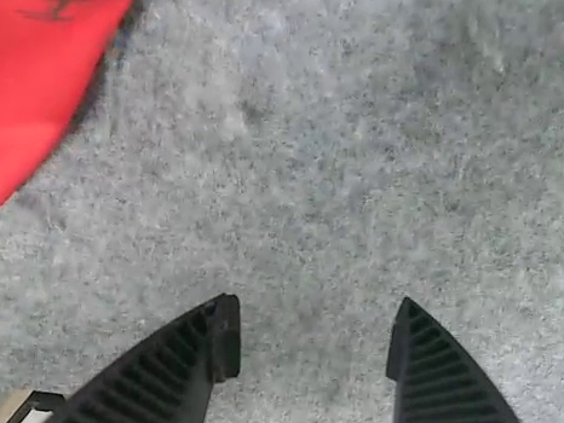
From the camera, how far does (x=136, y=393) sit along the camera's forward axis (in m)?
0.096

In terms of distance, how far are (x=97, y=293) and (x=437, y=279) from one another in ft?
0.468

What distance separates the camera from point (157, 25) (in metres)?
0.195

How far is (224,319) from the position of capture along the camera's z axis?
4.81 inches

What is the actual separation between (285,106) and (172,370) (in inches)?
4.89

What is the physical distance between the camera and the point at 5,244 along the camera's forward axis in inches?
8.57

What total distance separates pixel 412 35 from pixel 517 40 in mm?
38

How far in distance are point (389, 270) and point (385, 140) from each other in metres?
0.055

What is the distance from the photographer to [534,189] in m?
0.224

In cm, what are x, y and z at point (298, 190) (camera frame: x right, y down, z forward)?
(0.6, -0.8, 21.7)

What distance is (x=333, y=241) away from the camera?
0.225 metres

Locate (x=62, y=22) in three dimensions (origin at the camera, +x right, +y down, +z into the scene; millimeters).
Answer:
(-76, -65, 189)

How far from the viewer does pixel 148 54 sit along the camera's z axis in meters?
0.198

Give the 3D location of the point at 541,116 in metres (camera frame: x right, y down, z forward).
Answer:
(0.099, -0.036, 0.214)

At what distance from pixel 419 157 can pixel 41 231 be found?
0.152 meters

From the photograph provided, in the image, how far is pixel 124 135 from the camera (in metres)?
0.207

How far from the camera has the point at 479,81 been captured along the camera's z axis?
20.9 cm

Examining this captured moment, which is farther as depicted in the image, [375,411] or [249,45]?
[375,411]

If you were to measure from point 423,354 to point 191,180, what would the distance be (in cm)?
12.8
